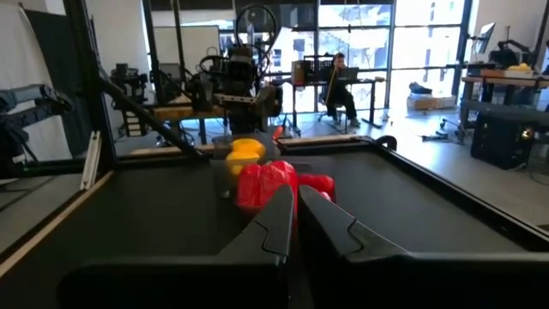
Query: Compute the depth difference, the spot at (434, 190) minus the spot at (111, 250). Answer in a sentence.
Result: Subtracting the depth of the spot at (111, 250) from that of the spot at (434, 190) gives 5.5 in.
Query: Distance of the spot at (43, 89) from the lens? Answer in a sentence.
Result: In this image, the depth of the spot at (43, 89) is roughly 30.1 in.
Query: How far are the spot at (438, 209) and the spot at (347, 112) from each other? Answer in a sentence.
Result: The estimated distance from the spot at (347, 112) to the spot at (438, 209) is 125.1 in.
Query: What distance is there between the spot at (43, 89) and the spot at (111, 250)? Answer in a sentence.
Result: The straight-line distance between the spot at (43, 89) and the spot at (111, 250) is 24.1 in.
Query: I'm trying to tell which is farther from the camera, the spot at (438, 209) or the spot at (190, 165). Answer in a sentence.
Result: Comparing the spot at (190, 165) and the spot at (438, 209), the more distant object is the spot at (190, 165).
